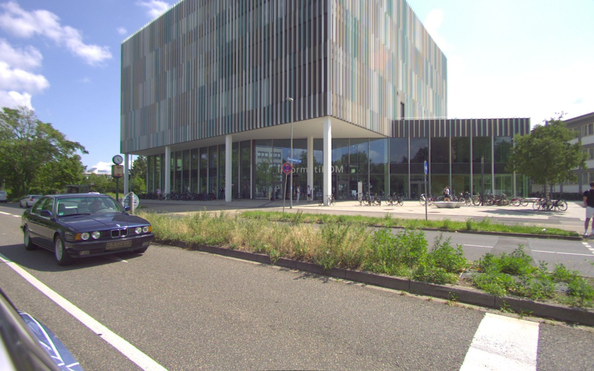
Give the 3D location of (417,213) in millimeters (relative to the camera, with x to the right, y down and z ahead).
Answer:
(7860, 1781, 19360)

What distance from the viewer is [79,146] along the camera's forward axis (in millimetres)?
57057

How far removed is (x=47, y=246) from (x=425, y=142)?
39756 millimetres

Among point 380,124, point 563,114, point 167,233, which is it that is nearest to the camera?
point 167,233

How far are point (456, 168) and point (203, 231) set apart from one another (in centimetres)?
3815

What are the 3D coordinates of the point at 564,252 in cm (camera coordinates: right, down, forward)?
(652, 159, 740)

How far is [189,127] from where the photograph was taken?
4207 cm

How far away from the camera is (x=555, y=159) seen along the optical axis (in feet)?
59.2

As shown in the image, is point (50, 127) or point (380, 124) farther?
point (50, 127)

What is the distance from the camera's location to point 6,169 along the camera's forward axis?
56648 mm

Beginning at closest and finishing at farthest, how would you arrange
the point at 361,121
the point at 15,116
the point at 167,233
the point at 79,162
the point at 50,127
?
the point at 167,233, the point at 361,121, the point at 15,116, the point at 50,127, the point at 79,162

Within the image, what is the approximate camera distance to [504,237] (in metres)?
10.3

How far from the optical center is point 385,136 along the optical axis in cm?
3840

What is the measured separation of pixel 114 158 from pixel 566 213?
37.6 metres

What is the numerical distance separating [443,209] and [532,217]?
5987 mm

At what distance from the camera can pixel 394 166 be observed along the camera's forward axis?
1550 inches

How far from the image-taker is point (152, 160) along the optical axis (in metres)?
57.6

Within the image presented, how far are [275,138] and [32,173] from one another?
159ft

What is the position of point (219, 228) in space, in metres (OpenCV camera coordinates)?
(-1.94, 1.13, 8.26)

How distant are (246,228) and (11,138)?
67450 mm

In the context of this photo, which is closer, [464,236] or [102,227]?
[102,227]

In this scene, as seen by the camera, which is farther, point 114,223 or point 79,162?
point 79,162

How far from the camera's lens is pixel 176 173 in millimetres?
53237
